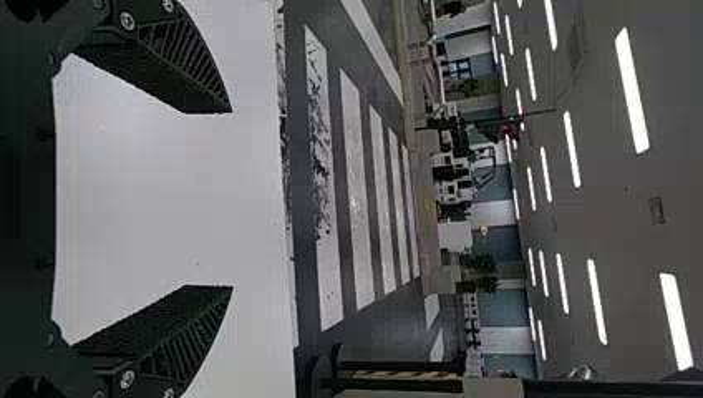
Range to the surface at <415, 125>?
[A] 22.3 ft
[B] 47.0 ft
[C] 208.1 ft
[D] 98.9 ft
[A] 22.3 ft
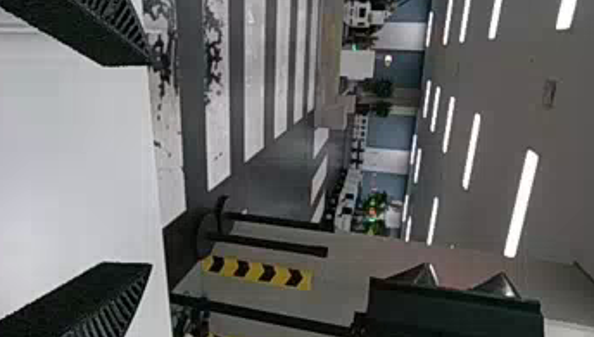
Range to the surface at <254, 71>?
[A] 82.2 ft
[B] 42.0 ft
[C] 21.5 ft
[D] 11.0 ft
[D] 11.0 ft
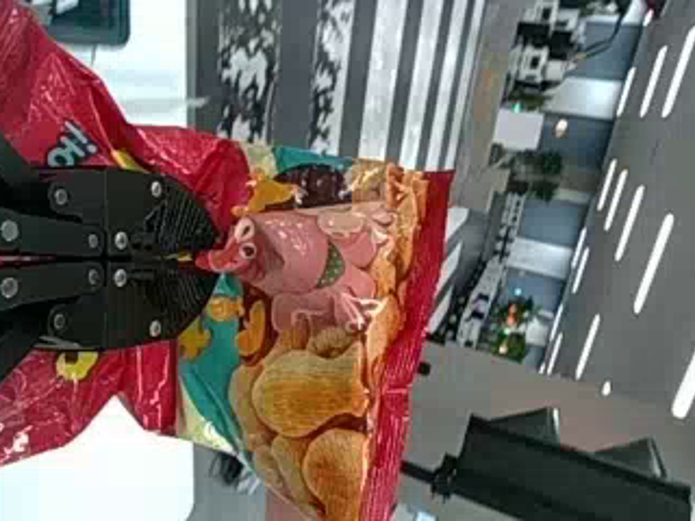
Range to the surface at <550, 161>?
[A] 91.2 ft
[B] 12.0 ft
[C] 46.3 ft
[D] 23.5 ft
[C] 46.3 ft
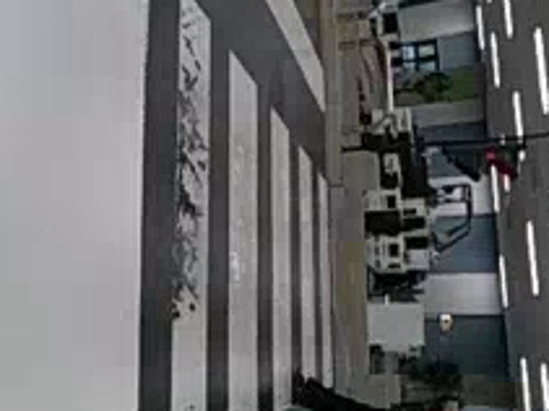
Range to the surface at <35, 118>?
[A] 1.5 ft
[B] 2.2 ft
[A] 1.5 ft
